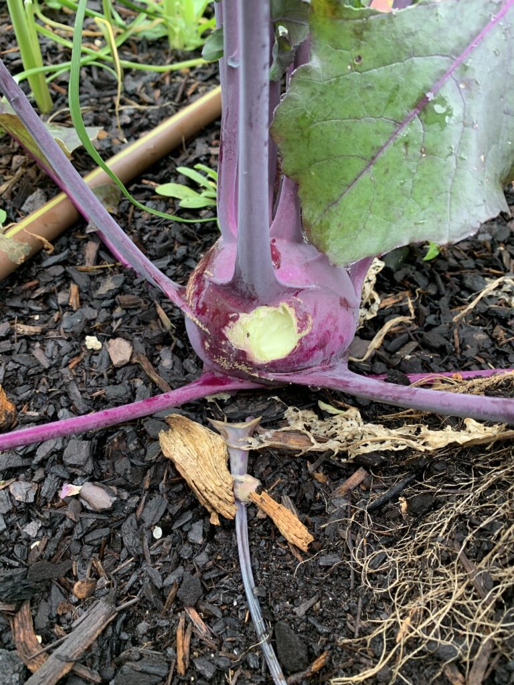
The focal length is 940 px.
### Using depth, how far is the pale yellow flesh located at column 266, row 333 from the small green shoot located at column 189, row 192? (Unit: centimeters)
15.6cm

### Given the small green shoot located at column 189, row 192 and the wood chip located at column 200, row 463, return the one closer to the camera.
the wood chip

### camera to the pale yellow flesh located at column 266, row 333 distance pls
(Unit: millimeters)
403mm

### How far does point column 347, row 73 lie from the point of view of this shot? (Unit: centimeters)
36.0cm

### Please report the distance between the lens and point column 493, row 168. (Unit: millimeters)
375mm

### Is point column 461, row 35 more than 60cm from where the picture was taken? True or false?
false

